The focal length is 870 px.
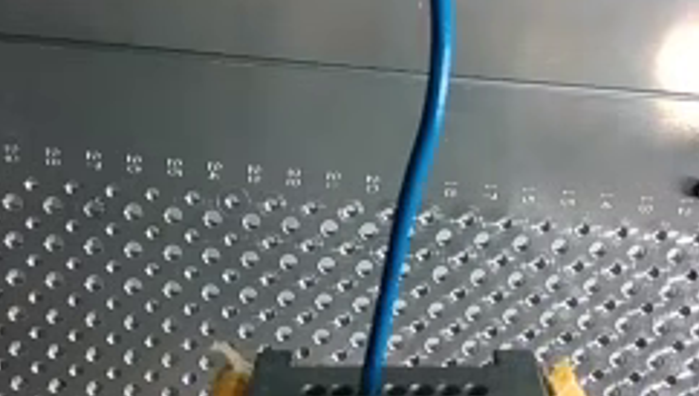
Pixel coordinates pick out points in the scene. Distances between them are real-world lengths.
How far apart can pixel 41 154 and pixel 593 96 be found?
0.900 feet

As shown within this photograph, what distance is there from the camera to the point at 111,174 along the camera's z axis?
1.458ft

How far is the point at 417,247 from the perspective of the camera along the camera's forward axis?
449mm

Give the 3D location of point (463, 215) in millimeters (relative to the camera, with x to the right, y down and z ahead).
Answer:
(59, 9, 445)

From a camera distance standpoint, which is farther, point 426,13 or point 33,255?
point 33,255

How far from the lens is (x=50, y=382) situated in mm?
474

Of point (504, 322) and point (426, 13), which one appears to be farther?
point (504, 322)

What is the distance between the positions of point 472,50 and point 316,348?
0.571 ft

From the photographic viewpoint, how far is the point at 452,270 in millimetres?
451

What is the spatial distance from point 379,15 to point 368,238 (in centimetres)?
11.0

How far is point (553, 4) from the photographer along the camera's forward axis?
420 millimetres

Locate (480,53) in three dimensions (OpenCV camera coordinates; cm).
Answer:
(6.4, -6.9, 42.6)

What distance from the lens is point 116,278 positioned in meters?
0.46

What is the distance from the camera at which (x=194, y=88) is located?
434mm

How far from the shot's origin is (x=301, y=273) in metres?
0.45

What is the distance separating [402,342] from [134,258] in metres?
0.15

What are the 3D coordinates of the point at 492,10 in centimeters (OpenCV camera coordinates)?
(6.8, -8.9, 42.2)

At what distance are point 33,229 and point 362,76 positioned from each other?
7.30 inches

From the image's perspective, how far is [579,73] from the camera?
0.43 m

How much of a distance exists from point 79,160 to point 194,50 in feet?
0.27
